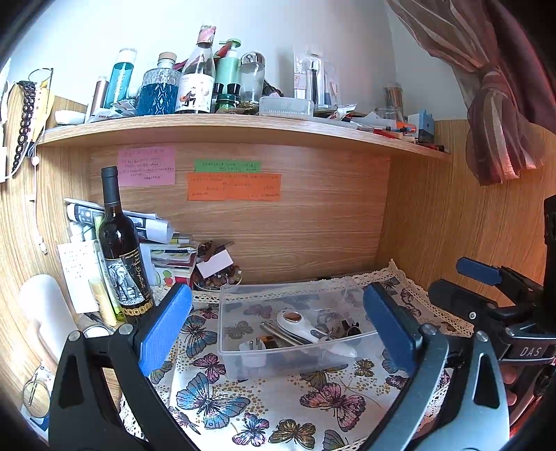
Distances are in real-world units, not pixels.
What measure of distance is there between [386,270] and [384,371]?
0.322 m

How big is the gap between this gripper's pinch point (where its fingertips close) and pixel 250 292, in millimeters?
316

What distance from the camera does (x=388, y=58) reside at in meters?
0.452

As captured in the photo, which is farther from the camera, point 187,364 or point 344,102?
point 344,102

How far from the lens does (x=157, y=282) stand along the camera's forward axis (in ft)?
1.133

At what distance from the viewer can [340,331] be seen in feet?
1.134

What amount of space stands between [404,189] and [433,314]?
12.69 inches

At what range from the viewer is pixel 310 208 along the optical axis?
51.2 cm

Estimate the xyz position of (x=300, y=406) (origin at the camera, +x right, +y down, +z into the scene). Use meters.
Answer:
(0.029, 0.238, 0.202)

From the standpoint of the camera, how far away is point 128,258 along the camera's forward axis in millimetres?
259

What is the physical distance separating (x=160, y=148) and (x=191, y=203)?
0.465 ft

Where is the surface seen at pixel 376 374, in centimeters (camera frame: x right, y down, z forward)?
(15.3, 23.3, 24.2)

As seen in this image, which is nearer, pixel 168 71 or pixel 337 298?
pixel 168 71

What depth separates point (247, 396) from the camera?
0.702 ft

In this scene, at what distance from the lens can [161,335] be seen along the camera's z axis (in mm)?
72

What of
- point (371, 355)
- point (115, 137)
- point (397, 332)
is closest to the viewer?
point (397, 332)

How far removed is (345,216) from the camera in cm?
54.1

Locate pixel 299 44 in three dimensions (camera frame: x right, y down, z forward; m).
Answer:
(0.049, -0.403, 0.352)

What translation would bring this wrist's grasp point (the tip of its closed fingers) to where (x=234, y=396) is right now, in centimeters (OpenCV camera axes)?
(-5.7, 19.4, 8.0)

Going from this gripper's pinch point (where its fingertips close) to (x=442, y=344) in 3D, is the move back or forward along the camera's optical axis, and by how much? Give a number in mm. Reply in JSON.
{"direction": "back", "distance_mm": 78}

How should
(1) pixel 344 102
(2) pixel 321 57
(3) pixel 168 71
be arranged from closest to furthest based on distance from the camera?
(3) pixel 168 71 < (2) pixel 321 57 < (1) pixel 344 102

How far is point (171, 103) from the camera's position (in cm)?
23.0

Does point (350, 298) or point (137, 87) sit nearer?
point (137, 87)

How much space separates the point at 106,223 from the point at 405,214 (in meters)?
0.631

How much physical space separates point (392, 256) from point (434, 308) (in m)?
0.199

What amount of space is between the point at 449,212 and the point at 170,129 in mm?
522

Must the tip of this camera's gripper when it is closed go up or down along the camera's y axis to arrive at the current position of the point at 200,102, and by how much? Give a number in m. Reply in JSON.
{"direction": "up", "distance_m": 0.192}
